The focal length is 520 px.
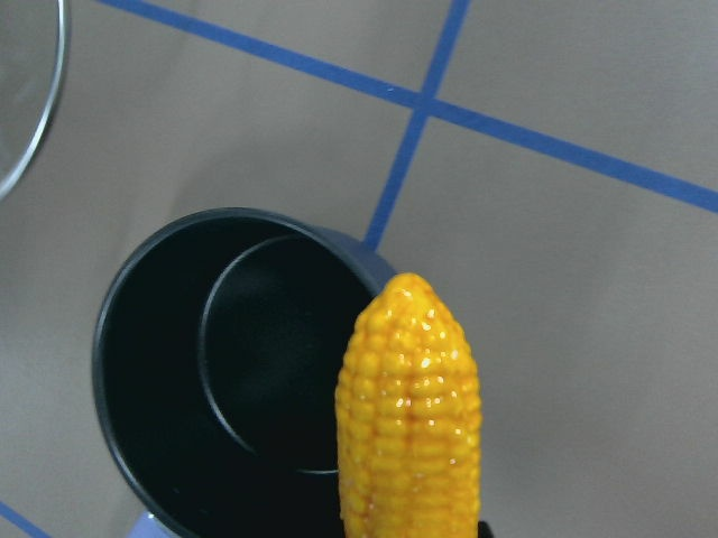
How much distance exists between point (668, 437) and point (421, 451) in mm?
208

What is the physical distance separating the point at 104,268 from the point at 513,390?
0.950 ft

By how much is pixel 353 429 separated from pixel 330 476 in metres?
0.194

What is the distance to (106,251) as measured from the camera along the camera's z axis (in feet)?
1.215

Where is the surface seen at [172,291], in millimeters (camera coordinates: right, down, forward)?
(-111, 15, 309)

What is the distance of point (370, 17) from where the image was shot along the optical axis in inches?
12.22

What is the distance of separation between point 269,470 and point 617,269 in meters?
0.236

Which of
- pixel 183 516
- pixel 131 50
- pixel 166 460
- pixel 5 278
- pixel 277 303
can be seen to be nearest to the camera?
pixel 183 516

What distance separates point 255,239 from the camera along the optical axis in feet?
1.056

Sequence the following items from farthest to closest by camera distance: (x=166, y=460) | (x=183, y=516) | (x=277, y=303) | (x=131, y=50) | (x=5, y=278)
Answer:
(x=5, y=278)
(x=131, y=50)
(x=277, y=303)
(x=166, y=460)
(x=183, y=516)

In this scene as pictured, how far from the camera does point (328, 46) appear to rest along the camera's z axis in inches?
12.55

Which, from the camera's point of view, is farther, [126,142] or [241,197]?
[126,142]

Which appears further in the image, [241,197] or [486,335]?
[241,197]

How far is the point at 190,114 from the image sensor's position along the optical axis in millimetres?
347

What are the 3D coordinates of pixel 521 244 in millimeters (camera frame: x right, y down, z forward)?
(91, -13, 292)

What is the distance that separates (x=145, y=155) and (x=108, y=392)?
6.62 inches

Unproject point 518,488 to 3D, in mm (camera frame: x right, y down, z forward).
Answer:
(92, 127, 298)

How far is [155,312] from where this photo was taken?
0.302 m

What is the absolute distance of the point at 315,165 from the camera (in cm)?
32.4

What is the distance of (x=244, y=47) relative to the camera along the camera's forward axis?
0.334 metres

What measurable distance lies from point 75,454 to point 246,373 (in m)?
0.164

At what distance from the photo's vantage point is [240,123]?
33.7 centimetres
